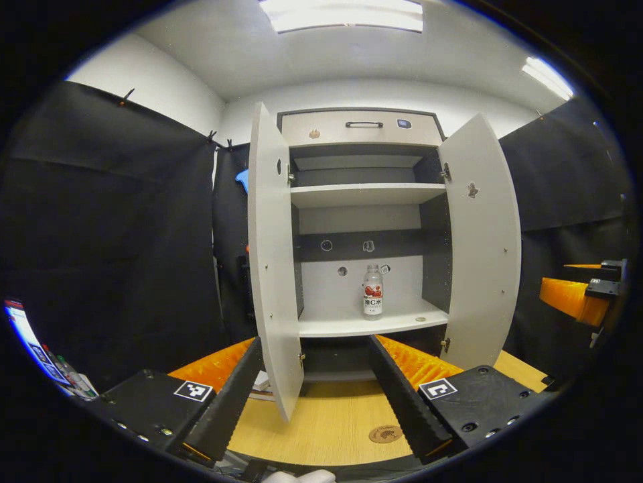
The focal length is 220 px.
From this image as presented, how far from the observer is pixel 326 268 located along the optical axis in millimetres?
796

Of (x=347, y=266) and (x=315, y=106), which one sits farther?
(x=315, y=106)

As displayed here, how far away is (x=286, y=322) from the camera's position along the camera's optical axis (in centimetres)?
41.5

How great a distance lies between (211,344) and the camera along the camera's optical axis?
0.993 meters

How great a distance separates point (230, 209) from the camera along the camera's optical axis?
1142 millimetres

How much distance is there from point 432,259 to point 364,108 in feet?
2.060

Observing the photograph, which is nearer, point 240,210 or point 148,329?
point 148,329

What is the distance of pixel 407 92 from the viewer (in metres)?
1.424

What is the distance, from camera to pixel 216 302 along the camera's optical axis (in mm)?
1100

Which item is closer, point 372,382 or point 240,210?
point 372,382

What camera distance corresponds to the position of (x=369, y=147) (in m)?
0.582

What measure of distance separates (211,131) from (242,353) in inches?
53.26

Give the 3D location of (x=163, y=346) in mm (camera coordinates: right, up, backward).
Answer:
(-716, -541, -658)

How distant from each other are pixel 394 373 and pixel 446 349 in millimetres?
602

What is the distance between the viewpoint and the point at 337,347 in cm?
74.9

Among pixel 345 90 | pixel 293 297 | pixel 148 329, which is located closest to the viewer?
pixel 293 297

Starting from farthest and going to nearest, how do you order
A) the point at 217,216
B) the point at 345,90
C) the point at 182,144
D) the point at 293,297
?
the point at 345,90
the point at 217,216
the point at 182,144
the point at 293,297

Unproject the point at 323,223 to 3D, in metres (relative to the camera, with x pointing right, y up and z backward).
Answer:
(0.007, 0.079, -0.803)

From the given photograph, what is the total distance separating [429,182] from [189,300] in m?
1.211

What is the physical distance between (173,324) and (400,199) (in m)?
1.145

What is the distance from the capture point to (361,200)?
0.721 m

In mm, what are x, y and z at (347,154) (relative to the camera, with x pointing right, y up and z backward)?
(85, 319, -639)

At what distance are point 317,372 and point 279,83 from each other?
2387 mm
